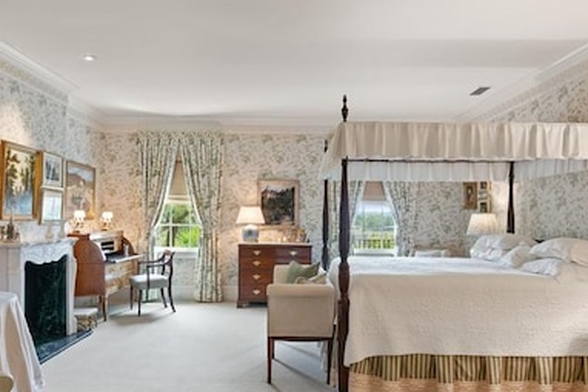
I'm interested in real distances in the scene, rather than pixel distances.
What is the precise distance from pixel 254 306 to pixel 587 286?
4.65 meters

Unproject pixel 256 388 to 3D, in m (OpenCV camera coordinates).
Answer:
(-0.32, 1.60, 3.60)

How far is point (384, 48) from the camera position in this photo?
4.27 meters

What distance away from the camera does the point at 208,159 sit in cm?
739

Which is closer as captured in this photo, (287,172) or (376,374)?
(376,374)

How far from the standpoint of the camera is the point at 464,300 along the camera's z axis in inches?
136

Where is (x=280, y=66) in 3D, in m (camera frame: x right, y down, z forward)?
(-0.14, -1.35, 4.79)

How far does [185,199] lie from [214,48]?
3.79 m

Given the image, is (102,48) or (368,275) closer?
(368,275)

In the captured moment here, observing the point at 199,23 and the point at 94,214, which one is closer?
the point at 199,23

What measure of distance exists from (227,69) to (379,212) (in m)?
3.93

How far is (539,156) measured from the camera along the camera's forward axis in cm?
360

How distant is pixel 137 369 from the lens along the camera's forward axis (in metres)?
3.98

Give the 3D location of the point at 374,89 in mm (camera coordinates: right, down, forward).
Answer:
(989, -1294, 5601)

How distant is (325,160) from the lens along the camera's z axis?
14.0 feet

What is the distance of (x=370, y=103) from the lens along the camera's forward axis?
6.29 meters

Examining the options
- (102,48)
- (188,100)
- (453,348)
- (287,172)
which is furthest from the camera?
(287,172)

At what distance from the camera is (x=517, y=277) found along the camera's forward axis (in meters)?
3.56

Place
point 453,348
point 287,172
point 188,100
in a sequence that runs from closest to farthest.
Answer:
point 453,348
point 188,100
point 287,172

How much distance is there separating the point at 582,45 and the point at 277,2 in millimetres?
2877

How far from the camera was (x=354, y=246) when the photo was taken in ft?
25.0

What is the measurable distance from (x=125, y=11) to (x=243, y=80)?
1897 mm

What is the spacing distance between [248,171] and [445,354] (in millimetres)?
4832
